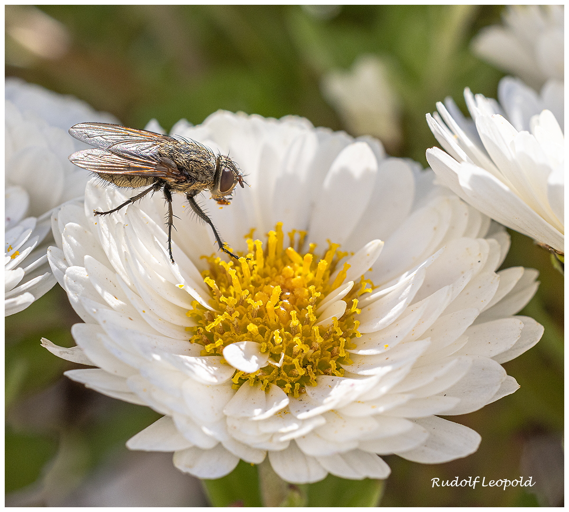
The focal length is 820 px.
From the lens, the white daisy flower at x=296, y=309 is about 1.9 inches away.
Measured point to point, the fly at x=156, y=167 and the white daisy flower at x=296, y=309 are 0.5 inches apart.
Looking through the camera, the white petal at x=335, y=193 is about 2.1 inches away.
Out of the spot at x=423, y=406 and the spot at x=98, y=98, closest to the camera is the spot at x=423, y=406.
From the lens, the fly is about 1.8 inches away.
